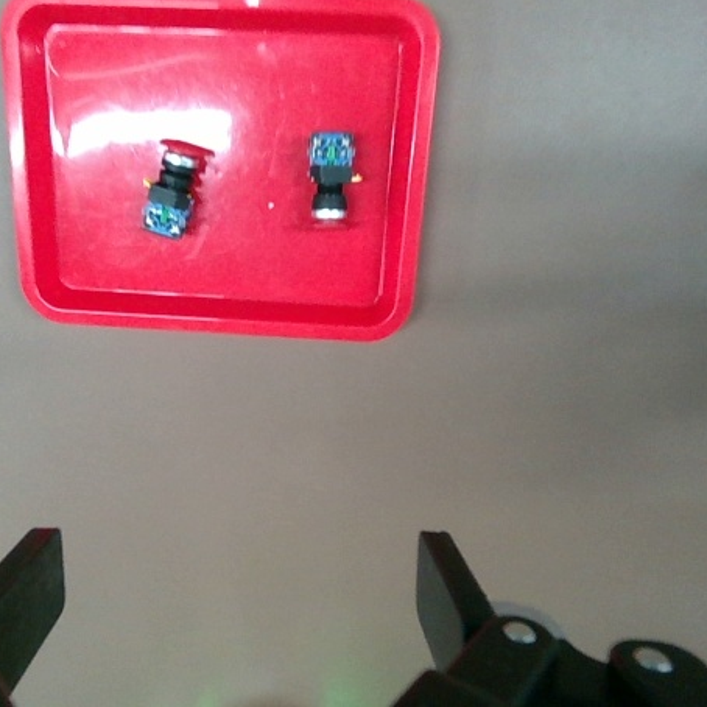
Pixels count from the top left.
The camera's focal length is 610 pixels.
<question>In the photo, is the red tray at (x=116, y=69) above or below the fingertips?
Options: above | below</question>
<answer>above</answer>
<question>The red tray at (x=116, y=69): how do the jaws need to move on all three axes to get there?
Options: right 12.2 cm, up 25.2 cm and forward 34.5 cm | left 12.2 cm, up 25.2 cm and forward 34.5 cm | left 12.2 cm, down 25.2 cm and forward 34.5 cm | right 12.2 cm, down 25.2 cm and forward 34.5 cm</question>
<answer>left 12.2 cm, up 25.2 cm and forward 34.5 cm</answer>
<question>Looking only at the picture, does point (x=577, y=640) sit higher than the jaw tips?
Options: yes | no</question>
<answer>no</answer>
